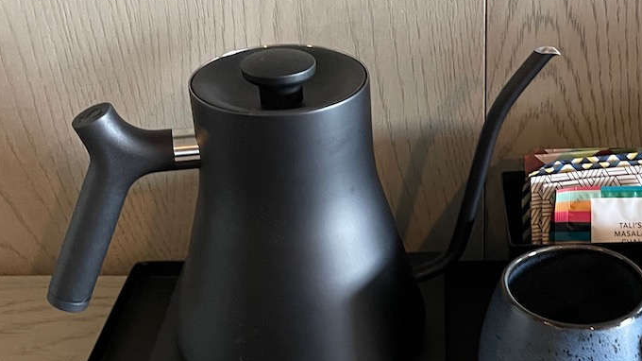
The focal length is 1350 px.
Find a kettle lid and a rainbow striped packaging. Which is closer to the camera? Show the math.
Kettle lid: at (278, 78), depth ≈ 68.3 cm
Rainbow striped packaging: at (633, 214), depth ≈ 80.9 cm
Comparison: 68.3 < 80.9
Closer to the camera: kettle lid
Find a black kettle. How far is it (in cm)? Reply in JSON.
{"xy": [276, 220], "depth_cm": 71.3}
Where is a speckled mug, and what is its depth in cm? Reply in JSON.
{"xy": [582, 352], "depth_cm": 69.2}
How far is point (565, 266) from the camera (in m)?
0.766
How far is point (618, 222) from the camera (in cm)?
81.0
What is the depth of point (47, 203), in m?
0.922
